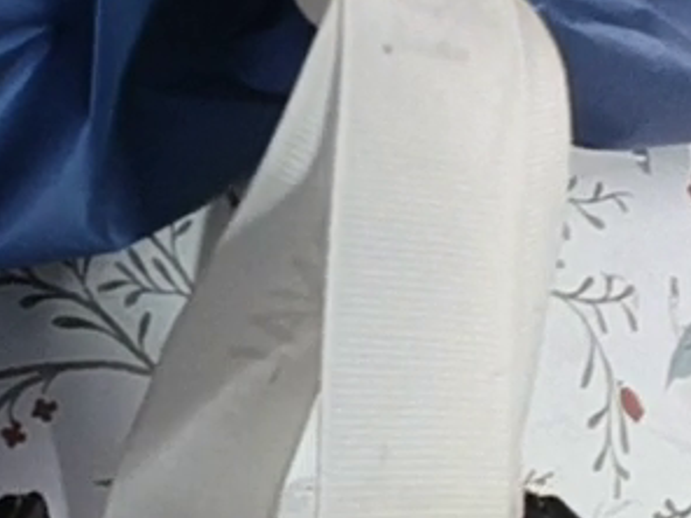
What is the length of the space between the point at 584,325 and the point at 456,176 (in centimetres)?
11.8

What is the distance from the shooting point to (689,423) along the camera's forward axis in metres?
0.21

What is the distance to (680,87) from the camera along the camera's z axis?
0.550 feet

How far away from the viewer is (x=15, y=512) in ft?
0.30

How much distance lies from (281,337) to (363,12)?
0.04 meters

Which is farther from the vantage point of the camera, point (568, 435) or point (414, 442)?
point (568, 435)

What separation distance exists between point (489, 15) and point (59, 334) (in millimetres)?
85

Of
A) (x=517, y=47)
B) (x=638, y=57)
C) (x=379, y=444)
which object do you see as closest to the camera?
(x=379, y=444)

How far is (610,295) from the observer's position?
0.665 ft

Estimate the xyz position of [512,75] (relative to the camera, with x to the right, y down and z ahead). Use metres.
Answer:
(0.021, -0.022, 0.096)

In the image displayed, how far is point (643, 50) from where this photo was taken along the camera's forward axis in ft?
0.51

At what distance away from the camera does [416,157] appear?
0.09 meters

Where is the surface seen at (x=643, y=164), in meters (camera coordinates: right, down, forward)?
(0.090, -0.026, 0.229)

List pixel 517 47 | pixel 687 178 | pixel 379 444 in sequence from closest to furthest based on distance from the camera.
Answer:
pixel 379 444 → pixel 517 47 → pixel 687 178

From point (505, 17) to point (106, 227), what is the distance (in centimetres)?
5.8

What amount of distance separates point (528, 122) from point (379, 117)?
0.02 meters

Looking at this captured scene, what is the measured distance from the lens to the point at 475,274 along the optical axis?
0.09 m

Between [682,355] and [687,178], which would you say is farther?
[687,178]

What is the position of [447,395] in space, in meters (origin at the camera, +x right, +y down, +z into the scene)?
(0.011, 0.014, 0.082)

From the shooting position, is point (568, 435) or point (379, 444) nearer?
point (379, 444)

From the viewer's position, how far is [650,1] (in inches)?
6.41

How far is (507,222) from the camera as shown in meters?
0.09

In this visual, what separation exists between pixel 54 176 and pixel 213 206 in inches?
2.36
